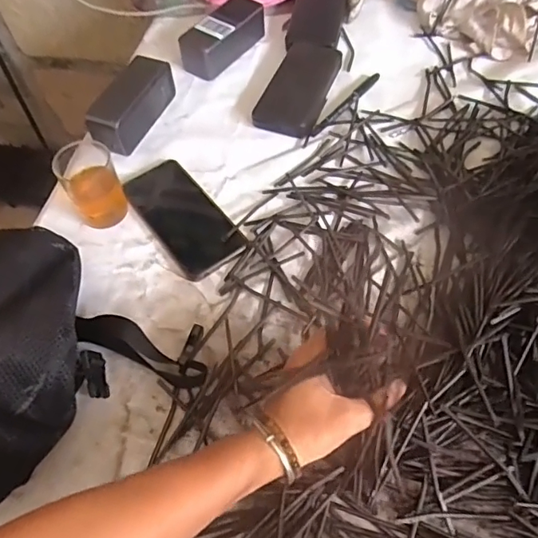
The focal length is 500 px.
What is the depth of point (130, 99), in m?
0.609
